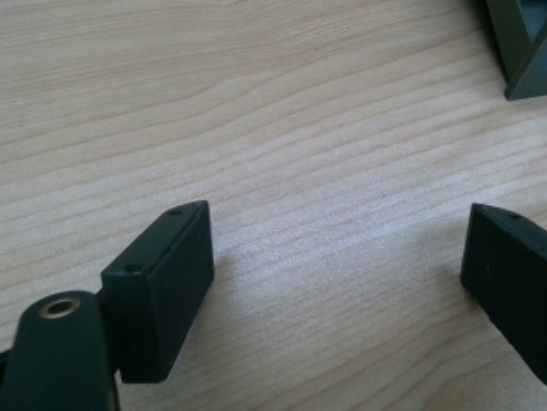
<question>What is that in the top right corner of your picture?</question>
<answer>It is the corner of a dark grey, open box-like container, mostly cut off by the edge.</answer>
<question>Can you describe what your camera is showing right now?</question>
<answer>I see my black gripper fingers over a light wood-grain surface that is mostly empty, with part of a dark container at the top right corner.</answer>
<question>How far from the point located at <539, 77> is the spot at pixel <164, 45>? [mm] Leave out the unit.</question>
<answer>145</answer>
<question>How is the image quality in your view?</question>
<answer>Slightly grainy and soft, dimly lit.</answer>
